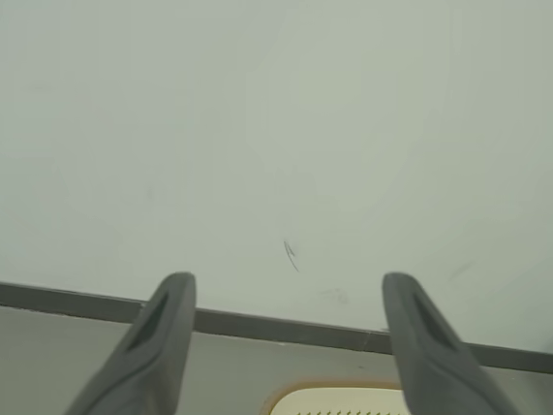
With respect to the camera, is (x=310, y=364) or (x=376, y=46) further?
(x=310, y=364)

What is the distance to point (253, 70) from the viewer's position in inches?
20.09

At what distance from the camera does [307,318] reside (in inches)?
28.26

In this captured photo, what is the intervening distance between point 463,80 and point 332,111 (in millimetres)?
146

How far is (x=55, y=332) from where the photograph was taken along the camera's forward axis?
25.90 inches

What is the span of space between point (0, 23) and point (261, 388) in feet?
1.73

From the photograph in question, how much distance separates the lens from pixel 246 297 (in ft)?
2.27

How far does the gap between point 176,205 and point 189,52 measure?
0.631 ft

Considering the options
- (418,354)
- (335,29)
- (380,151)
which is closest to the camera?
(418,354)

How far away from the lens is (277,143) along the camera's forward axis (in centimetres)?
55.7

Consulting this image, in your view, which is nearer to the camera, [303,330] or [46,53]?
[46,53]

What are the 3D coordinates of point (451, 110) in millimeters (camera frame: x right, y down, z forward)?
(197, -109, 530)

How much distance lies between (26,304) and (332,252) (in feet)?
1.44

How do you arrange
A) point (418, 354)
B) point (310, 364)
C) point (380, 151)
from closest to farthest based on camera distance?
point (418, 354) < point (380, 151) < point (310, 364)

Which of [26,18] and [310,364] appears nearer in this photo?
[26,18]

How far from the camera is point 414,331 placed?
0.271 ft

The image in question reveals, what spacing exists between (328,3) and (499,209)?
0.34 meters

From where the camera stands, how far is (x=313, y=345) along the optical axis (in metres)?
0.72

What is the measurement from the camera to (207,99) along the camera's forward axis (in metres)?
0.53

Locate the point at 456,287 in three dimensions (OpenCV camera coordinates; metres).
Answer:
(0.262, 0.118, 0.680)

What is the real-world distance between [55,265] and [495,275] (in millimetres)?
617

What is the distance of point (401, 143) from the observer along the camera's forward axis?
55.4cm

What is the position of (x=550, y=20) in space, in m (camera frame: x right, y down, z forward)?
(0.280, -0.191, 0.474)
